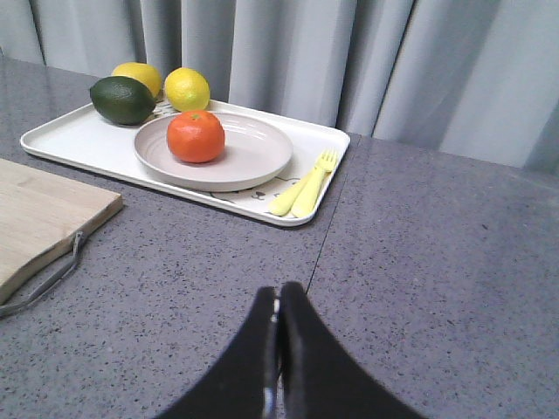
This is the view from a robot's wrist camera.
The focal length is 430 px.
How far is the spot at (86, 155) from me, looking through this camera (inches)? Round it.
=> 21 in, roughly.
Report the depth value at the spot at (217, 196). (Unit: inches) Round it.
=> It's about 19 in away.
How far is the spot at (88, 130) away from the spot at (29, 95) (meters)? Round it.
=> About 0.17 m apart.
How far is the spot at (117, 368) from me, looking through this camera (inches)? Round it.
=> Maybe 12 in.
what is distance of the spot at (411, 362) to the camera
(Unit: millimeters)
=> I'd say 328 mm.
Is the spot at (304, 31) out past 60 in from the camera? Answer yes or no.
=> No.
